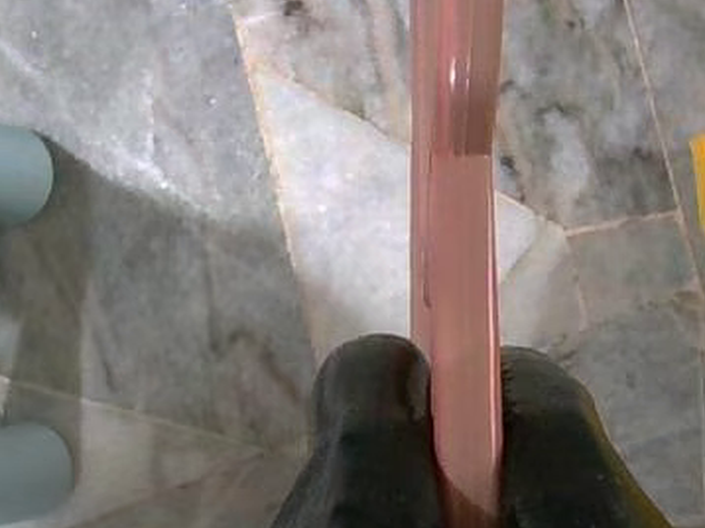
<question>Check which of the spot at (x=702, y=91) and the spot at (x=77, y=294) is farther from the camera. Use a full sentence.</question>
<answer>Comparing how far the spot at (x=702, y=91) and the spot at (x=77, y=294) are from the camera, the farther is the spot at (x=77, y=294).</answer>
<question>Estimate depth: the spot at (x=546, y=4). Roughly is fine. Use a full sentence.</question>
<answer>The camera is separated from the spot at (x=546, y=4) by 68 centimetres.</answer>
<question>How far back from the lens is the spot at (x=286, y=0)? Roughly is fine. Use a full sentence.</question>
<answer>Along the camera's viewing axis, the spot at (x=286, y=0) is 72 centimetres out.</answer>
<question>Taking 30 centimetres as the threshold, is the spot at (x=310, y=331) beyond it from the camera?</question>
<answer>yes</answer>
